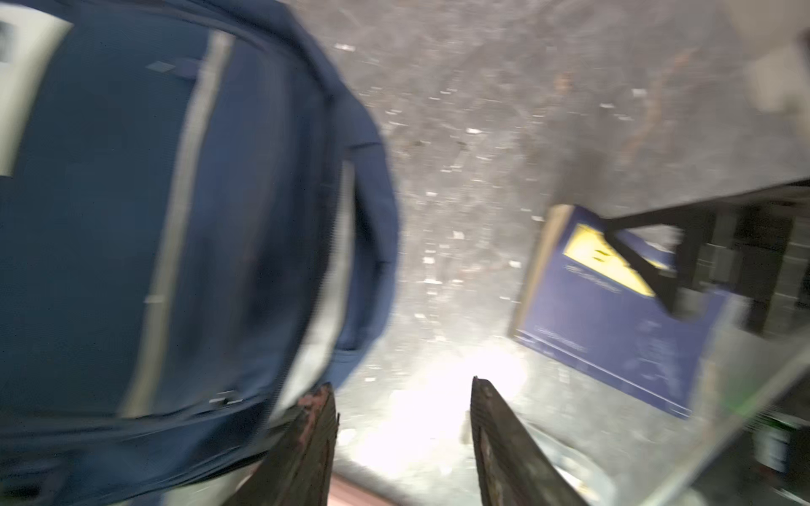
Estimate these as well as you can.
Camera-to-yellow label range (cm)? Answer in a sentence.
The distance from the camera to the yellow label comes out to 27.6 cm.
Give the horizontal offset in the image from the fingertips to the yellow label. Answer in cm. Answer in a sentence.
To line the gripper up with the yellow label, it needs to move 18.4 cm right.
